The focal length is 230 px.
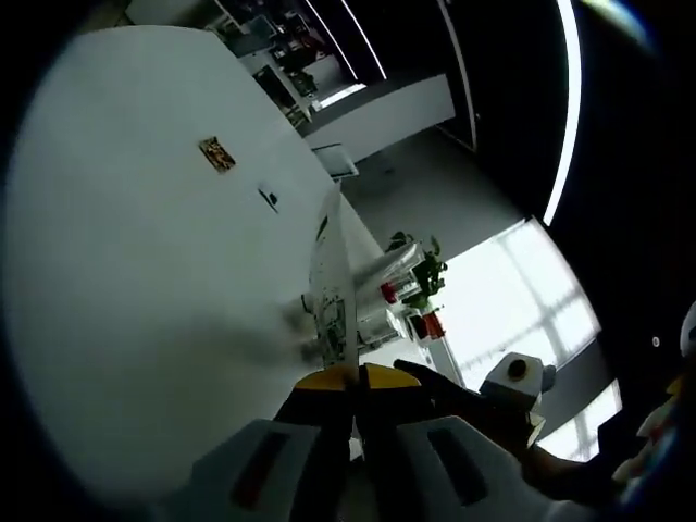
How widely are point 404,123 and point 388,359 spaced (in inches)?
119.89

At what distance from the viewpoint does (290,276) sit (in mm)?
349

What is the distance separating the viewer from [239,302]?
0.219m

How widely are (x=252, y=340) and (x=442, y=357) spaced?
93.23 inches

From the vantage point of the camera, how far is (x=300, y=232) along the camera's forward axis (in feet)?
1.545

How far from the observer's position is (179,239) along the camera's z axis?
0.173m

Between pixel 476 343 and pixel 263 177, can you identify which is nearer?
pixel 263 177

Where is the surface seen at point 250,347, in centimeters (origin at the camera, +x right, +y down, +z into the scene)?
(-10.2, 8.6, 20.2)

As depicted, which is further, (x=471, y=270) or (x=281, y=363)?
(x=471, y=270)

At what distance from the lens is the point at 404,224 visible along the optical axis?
117.85 inches

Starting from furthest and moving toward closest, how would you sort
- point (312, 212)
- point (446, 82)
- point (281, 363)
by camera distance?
point (446, 82), point (312, 212), point (281, 363)

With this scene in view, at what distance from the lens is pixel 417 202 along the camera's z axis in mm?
3048

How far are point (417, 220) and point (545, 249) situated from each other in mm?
1780

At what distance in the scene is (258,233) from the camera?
316mm

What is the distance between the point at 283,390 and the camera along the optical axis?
209mm

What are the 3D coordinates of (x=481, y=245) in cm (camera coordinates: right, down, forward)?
(155.4, -18.7, 249.3)

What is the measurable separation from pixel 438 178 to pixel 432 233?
0.945 m
